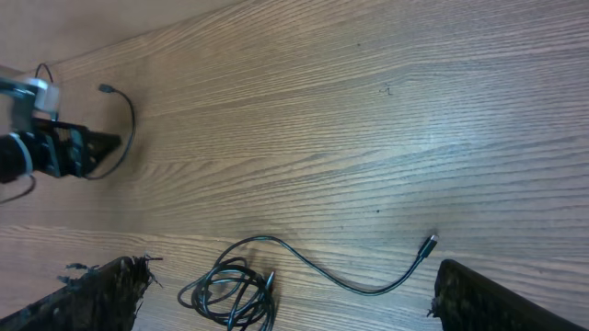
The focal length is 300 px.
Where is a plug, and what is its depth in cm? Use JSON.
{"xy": [428, 246], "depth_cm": 33.6}
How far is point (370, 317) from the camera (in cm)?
36.0
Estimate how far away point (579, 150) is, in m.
0.29
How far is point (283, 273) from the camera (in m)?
0.41
